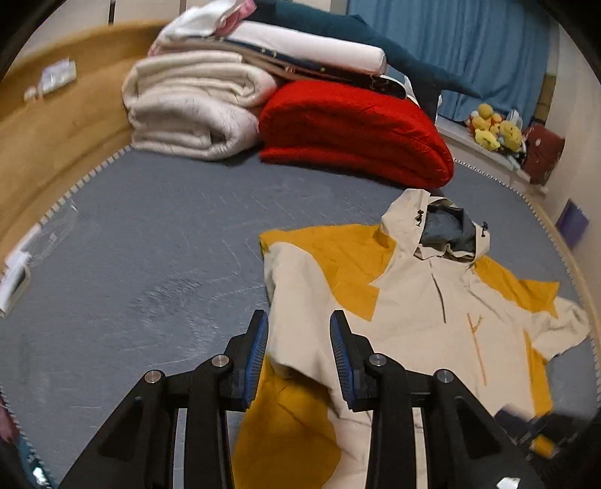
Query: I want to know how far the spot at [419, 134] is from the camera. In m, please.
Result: 0.470 m
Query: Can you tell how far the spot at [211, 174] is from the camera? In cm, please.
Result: 59.2 cm
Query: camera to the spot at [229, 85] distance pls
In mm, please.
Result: 530 mm
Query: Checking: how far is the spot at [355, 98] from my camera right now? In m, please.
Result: 0.469 m
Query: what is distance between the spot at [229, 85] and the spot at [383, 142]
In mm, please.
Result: 473 mm
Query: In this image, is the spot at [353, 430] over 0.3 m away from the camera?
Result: no
